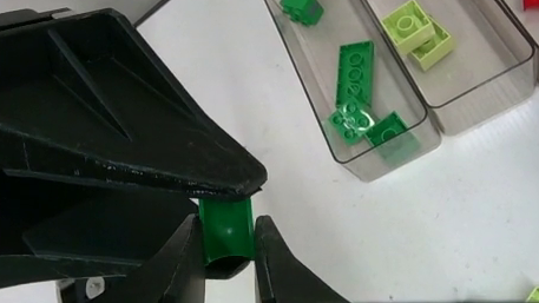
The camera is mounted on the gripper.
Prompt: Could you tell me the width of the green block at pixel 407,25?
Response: 3.3 centimetres

